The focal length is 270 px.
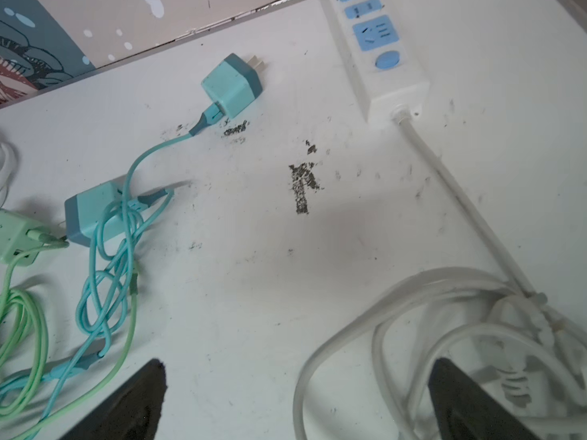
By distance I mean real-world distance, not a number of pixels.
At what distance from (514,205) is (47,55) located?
53.5 cm

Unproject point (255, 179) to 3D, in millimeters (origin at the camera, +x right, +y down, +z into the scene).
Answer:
(-34, -35, 247)

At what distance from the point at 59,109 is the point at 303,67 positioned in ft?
0.956

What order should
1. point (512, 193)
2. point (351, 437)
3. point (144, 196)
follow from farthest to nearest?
point (144, 196) → point (512, 193) → point (351, 437)

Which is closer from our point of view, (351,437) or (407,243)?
(351,437)

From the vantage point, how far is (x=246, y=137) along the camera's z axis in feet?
0.869

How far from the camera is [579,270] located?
17.8 cm

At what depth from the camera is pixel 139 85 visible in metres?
0.316

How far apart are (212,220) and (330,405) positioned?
163mm

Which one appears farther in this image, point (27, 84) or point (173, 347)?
point (27, 84)

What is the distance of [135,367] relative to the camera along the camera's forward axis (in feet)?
0.696

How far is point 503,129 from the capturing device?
22.0cm

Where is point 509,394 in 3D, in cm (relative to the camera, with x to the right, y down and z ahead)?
(12.5, 9.4, 15.3)

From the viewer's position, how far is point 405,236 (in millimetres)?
207

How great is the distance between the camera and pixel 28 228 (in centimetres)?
25.0

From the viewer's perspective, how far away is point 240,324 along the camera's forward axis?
20.8cm

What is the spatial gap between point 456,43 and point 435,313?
0.240 meters

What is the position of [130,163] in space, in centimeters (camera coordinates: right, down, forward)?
(-16.7, -5.4, 28.0)

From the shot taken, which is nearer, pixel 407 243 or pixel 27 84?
pixel 407 243

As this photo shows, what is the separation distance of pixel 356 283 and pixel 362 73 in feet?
0.543

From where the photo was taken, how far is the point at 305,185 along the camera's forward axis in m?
0.237

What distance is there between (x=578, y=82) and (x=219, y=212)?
325 mm

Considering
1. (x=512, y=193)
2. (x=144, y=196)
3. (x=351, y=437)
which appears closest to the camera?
(x=351, y=437)
